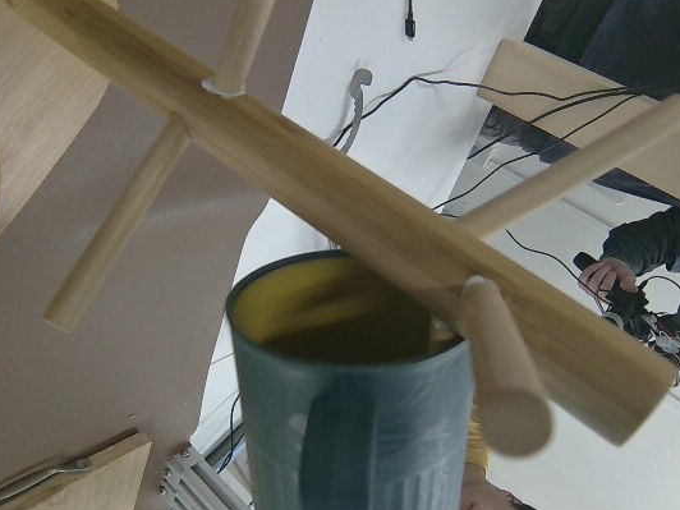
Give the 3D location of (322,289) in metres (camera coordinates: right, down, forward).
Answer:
(-0.005, 0.011, 0.184)

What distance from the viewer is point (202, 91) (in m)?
0.203

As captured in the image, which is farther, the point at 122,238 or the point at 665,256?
the point at 665,256

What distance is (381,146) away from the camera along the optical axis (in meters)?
0.840

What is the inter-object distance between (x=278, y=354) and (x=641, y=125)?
0.135 m

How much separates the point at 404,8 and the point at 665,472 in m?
2.098

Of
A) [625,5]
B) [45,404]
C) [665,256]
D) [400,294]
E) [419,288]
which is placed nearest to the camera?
[419,288]

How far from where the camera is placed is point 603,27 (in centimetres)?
115.2

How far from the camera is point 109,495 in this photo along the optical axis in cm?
54.8

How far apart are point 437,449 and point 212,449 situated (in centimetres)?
91.2

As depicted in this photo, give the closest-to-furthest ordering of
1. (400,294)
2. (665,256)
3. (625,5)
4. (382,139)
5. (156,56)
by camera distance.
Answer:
(400,294) < (156,56) < (382,139) < (625,5) < (665,256)

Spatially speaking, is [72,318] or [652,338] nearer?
[72,318]

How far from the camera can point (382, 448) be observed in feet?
0.438

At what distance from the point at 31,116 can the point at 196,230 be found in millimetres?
174

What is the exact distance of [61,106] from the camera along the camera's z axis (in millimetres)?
303

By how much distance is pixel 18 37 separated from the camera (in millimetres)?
266

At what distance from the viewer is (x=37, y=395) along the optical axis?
0.417 metres

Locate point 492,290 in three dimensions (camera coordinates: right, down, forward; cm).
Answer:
(3.6, 0.8, 14.1)

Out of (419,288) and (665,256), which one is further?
(665,256)

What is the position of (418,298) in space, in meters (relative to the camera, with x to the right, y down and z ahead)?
(0.022, 0.012, 0.164)

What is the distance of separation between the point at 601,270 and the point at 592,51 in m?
0.417

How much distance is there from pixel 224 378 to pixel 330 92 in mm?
442

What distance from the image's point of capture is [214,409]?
894 millimetres
